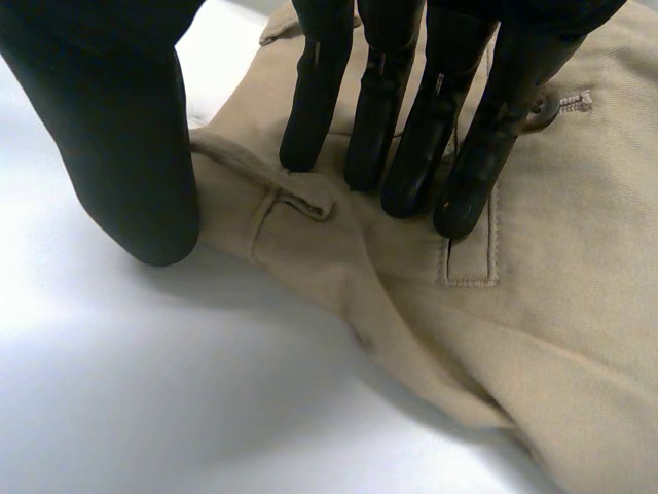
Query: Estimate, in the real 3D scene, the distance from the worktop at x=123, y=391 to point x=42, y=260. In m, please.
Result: 0.094 m
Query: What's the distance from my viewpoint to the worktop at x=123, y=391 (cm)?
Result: 20.7 cm
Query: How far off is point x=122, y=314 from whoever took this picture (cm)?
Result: 22.4 cm
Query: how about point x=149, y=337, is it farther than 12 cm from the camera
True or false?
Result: true
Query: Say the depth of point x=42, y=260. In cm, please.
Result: 23.4 cm
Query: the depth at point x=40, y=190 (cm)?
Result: 25.6 cm
